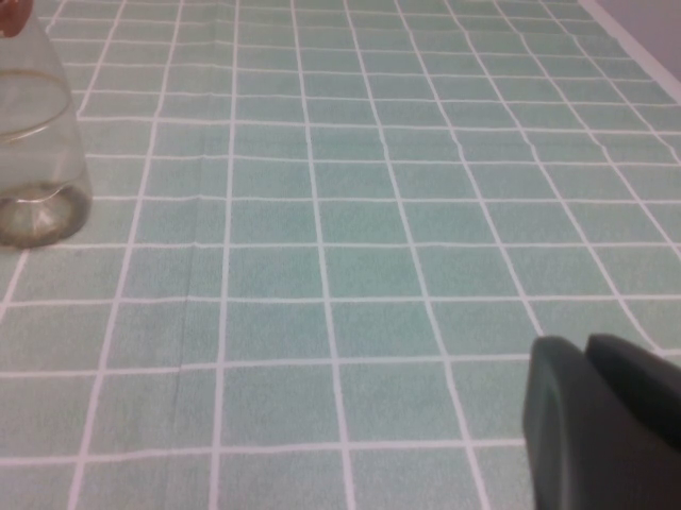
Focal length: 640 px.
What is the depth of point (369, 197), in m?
0.377
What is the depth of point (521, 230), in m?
0.365
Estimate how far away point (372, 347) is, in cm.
29.4
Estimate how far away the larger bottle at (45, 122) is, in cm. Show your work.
Actual size ≈ 10.2 cm
Edges: (45, 33), (45, 244)
Apparent size = 244 − 33 = 211 px
Depth = focal length × actual size ÷ apparent size = 640 × 10.2 ÷ 211 = 30.9 cm
